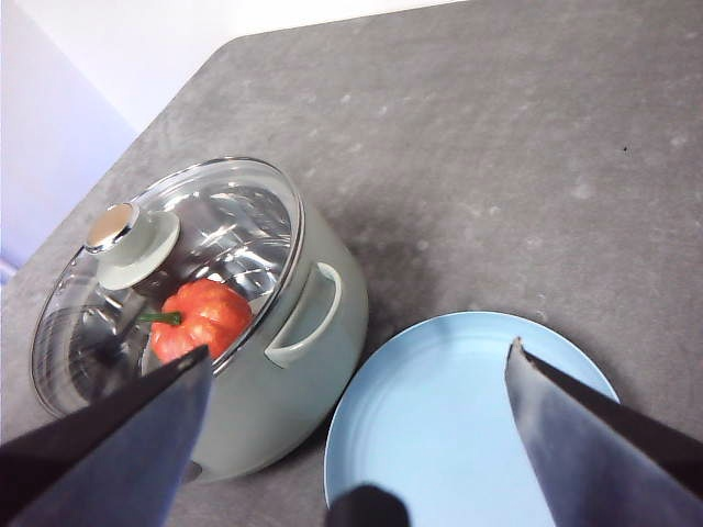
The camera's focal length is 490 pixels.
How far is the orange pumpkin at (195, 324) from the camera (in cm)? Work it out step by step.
True span ~ 7.5 cm
Edges: (162, 361), (230, 288)
Span in the image = sqrt((230 - 162)**2 + (361 - 288)**2) = 100 px
Depth = focal length * true span / span in the image = 490 * 7.5 / 100 = 36.8 cm
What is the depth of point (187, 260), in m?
0.473
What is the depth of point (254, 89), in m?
0.813
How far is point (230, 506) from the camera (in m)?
0.396
